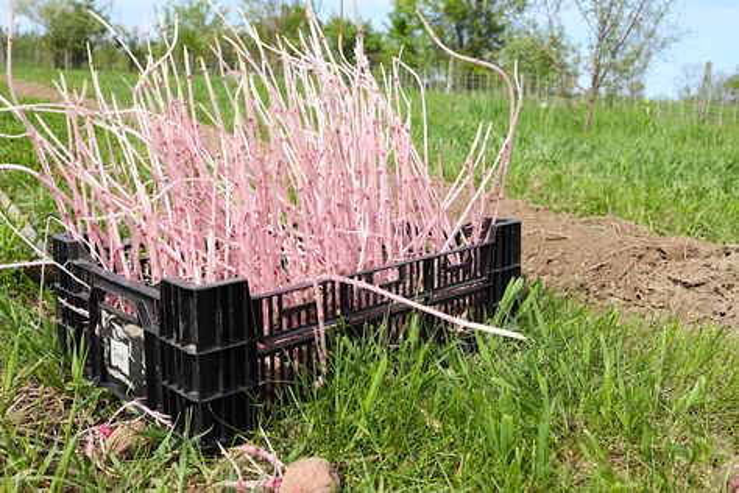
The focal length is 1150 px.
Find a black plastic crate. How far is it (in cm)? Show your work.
Position in the image: (250, 328)
Edge pixels: (63, 347), (516, 276)
Apparent span = sqrt((516 - 63)**2 + (347 - 276)**2) = 459 px
Actual span ~ 62.0 cm
Distance from the camera = focal length * actual span / apparent span = 1150 * 62.0 / 459 = 155.3 cm
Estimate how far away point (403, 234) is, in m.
1.72
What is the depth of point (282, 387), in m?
1.57
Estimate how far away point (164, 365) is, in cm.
153.2
